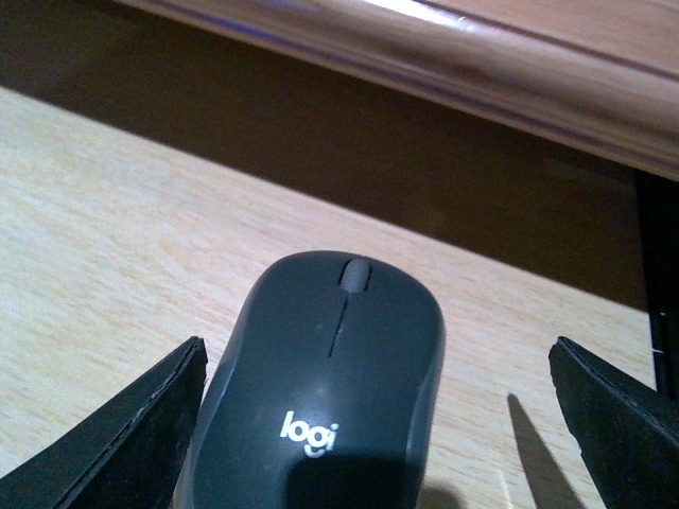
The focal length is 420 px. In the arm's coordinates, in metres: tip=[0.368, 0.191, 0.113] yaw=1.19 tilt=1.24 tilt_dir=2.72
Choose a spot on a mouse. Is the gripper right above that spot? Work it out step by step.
Mouse: pixel (316, 410)
Where the gripper would land: (372, 355)
Gap right in the picture ≈ -0.013 m
Gap up in the picture ≈ -0.014 m
Picture right, in the arm's axes = (cos(yaw), sin(yaw)) = (cos(1.19), sin(1.19)) = (0.372, 0.928)
Picture up, in the arm's axes = (-sin(yaw), cos(yaw)) = (-0.928, 0.372)
Move = gap right * picture right + gap up * picture up = -0.013 * (0.372, 0.928) + (-0.014) * (-0.928, 0.372) = (0.008, -0.017) m
New position = tip + move = (0.368, 0.191) + (0.008, -0.017) = (0.376, 0.174) m
Length of the move = sqrt(0.008^2 + (-0.017)^2) = 0.019 m
Lined up (within 0.02 m)? 0.019 < 0.02, so yes
